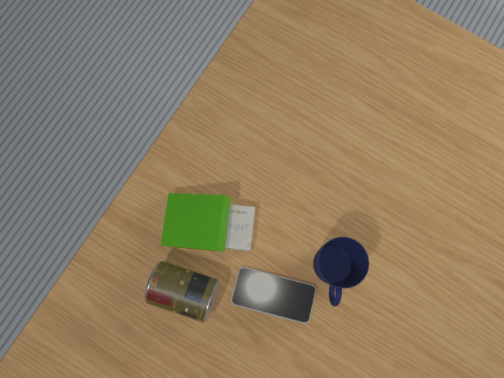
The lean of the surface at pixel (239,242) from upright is 90 degrees.
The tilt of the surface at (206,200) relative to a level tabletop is 22 degrees.
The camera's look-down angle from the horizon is 79 degrees.
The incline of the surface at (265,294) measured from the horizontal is 0 degrees.
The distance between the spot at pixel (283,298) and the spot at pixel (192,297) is 6.5 in.
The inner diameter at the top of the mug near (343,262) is 3.1 in.
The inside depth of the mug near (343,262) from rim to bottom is 3.9 in.
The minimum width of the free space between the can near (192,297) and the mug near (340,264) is 6.4 in.
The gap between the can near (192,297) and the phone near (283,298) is 1.0 in.
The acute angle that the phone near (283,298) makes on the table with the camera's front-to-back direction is 78 degrees.
